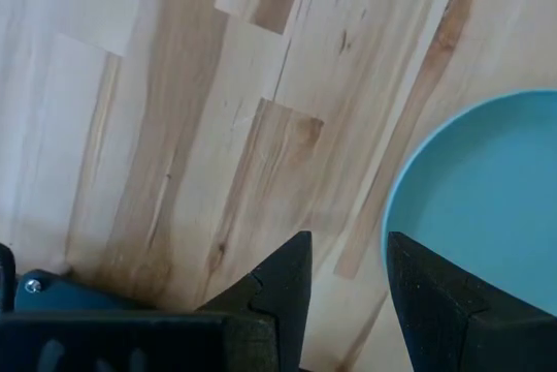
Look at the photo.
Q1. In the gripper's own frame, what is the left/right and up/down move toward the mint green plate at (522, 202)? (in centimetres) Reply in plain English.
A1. To center the mint green plate at (522, 202) on the tool axis, the gripper moves 12.7cm right and 3.1cm down.

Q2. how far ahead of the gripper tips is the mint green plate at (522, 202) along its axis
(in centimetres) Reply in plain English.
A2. The approach-axis offset between the TCP and the mint green plate at (522, 202) is 11.6cm.

